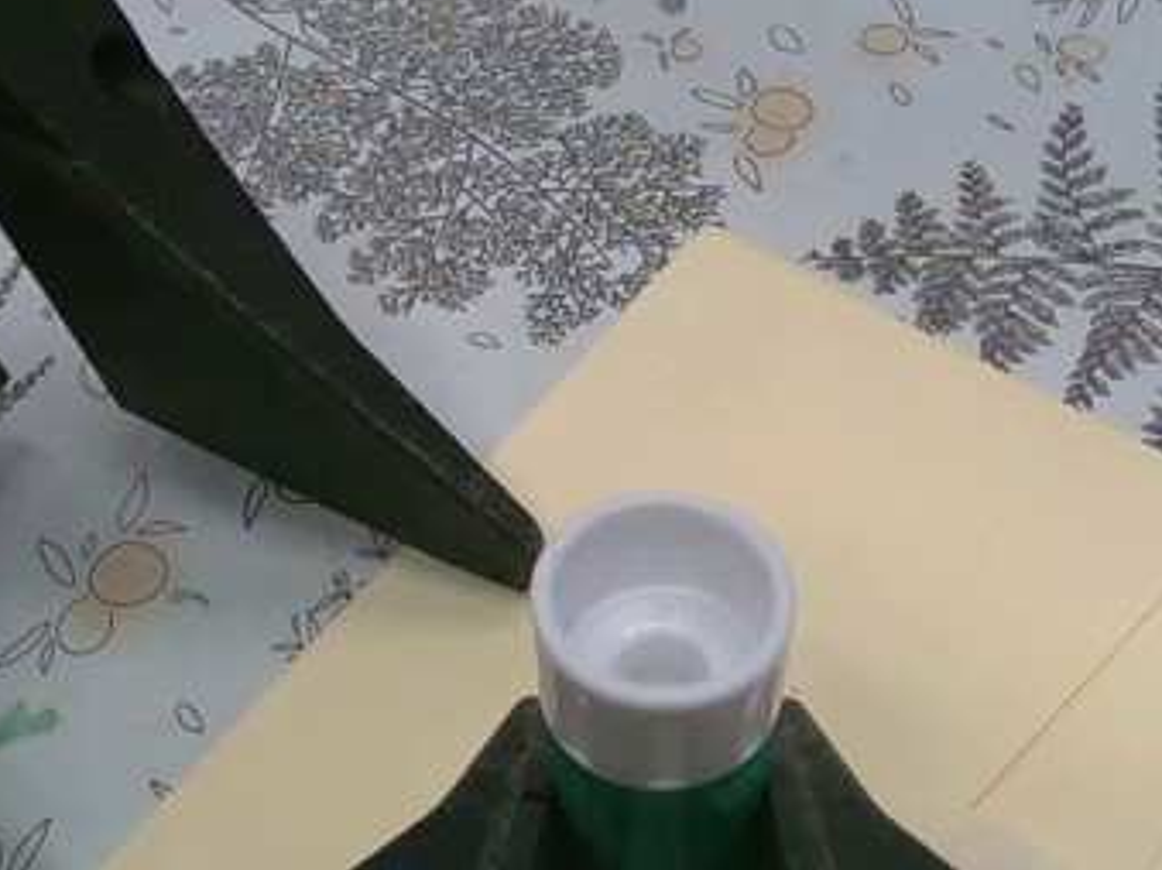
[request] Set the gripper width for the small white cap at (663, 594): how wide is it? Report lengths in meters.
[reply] Roughly 0.018 meters.
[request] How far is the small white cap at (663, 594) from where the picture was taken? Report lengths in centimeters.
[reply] Looks like 10.3 centimeters.
